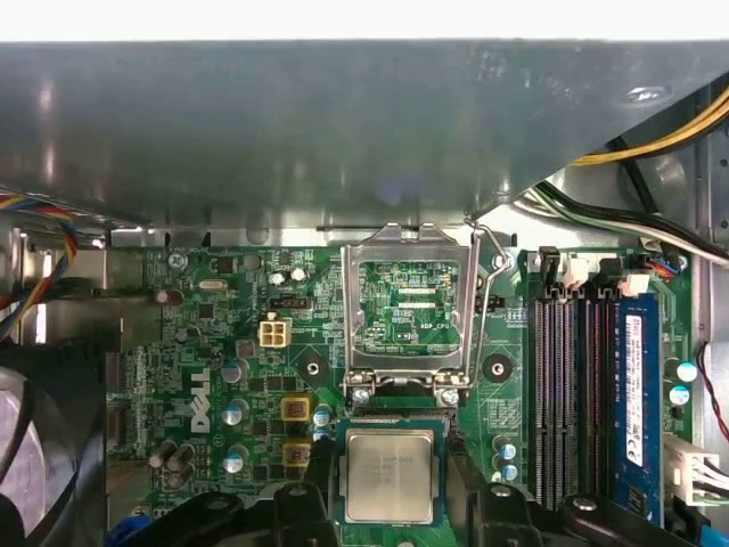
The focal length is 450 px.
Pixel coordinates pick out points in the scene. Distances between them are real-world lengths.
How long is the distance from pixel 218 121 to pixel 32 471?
0.379 ft

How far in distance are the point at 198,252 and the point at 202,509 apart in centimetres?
11.1

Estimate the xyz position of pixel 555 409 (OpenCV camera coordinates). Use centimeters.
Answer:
(7.6, 5.2, 18.0)

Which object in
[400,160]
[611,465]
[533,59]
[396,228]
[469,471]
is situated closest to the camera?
[533,59]

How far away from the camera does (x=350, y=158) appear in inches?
3.38

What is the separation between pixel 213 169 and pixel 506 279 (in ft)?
0.424

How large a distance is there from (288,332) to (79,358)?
75 millimetres

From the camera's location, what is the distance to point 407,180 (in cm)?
10.4

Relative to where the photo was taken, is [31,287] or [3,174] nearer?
[3,174]

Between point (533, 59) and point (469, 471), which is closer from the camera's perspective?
point (533, 59)

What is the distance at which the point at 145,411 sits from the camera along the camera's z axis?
18.4 centimetres

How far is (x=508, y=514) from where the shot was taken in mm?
99

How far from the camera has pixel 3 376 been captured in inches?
4.18

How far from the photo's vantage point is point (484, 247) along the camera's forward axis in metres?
0.186

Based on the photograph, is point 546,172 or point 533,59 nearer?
point 533,59

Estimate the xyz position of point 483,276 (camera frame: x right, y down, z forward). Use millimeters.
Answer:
(48, -1, 183)

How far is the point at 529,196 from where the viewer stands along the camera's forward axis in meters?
0.193

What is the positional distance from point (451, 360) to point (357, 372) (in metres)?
0.038

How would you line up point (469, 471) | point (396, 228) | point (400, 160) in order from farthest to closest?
point (396, 228) > point (469, 471) > point (400, 160)

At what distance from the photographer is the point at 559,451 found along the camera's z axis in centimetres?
17.9

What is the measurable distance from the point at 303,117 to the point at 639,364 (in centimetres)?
15.3

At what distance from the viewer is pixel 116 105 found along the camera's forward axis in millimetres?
60

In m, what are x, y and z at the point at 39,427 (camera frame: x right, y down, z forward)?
(-0.087, 0.040, 0.119)
